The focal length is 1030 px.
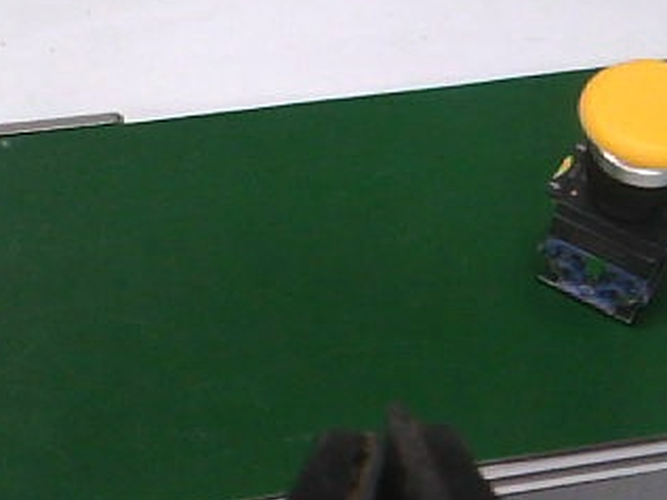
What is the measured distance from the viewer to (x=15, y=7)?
511 mm

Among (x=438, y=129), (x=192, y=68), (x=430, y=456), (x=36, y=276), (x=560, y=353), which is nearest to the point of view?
(x=430, y=456)

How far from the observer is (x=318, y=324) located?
0.318 metres

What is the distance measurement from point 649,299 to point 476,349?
0.188 feet

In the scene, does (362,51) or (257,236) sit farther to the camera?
(362,51)

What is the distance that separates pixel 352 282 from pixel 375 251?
1.4 centimetres

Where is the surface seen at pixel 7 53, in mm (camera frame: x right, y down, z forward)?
(-152, -92, 492)

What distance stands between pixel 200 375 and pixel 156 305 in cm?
2.9

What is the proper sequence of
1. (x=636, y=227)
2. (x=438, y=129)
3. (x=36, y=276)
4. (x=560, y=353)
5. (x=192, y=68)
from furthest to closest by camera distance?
1. (x=192, y=68)
2. (x=438, y=129)
3. (x=36, y=276)
4. (x=560, y=353)
5. (x=636, y=227)

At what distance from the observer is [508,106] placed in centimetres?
37.2

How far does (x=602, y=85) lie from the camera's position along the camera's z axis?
27.4cm

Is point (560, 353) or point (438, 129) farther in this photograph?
point (438, 129)

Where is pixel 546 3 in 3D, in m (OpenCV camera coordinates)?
(0.106, -0.123, 0.512)

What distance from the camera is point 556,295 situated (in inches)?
12.71

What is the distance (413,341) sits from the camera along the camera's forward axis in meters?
0.313

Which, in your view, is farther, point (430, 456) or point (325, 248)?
point (325, 248)

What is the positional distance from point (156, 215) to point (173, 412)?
74 millimetres

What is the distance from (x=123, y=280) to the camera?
1.080 feet

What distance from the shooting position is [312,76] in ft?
1.586

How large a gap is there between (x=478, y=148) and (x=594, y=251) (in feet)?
0.249

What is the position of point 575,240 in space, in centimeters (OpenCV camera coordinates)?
(7.1, -0.3, 30.1)

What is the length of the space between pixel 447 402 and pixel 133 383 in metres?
0.092

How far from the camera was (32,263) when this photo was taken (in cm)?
33.4
